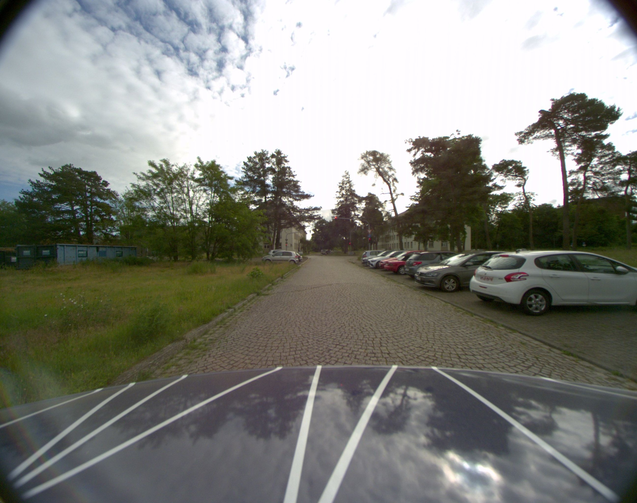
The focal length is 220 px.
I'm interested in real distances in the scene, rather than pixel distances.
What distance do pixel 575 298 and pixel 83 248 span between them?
2528cm

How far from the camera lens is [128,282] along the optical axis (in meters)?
11.1

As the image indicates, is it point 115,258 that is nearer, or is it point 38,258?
point 38,258

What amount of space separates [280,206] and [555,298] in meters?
38.4

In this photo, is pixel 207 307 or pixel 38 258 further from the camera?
pixel 38 258

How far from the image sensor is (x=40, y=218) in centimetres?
3847

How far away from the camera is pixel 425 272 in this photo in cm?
879

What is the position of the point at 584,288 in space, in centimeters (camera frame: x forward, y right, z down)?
(503, 595, 79)

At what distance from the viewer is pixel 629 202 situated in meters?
34.6

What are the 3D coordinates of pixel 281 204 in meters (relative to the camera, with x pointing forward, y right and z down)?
(43.38, -7.44, -9.64)

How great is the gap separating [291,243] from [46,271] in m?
59.7

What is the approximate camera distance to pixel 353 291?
28.7 ft

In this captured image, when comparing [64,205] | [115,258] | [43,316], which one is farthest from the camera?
[64,205]

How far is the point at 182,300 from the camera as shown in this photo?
277 inches

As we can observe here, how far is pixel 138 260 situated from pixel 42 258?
4.83 m

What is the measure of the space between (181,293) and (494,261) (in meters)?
10.1

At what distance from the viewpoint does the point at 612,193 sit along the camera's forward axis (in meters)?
38.6

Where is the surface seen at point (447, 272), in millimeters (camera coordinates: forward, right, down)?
(8035, 4577, 682)

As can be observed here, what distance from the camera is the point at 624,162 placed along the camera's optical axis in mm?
36402

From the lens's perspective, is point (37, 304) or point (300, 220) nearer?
point (37, 304)

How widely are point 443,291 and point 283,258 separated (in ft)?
55.3

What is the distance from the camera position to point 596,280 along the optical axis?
506cm

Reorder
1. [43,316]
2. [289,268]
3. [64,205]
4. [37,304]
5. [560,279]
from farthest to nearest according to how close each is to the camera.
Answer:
[64,205] > [289,268] > [37,304] > [43,316] > [560,279]
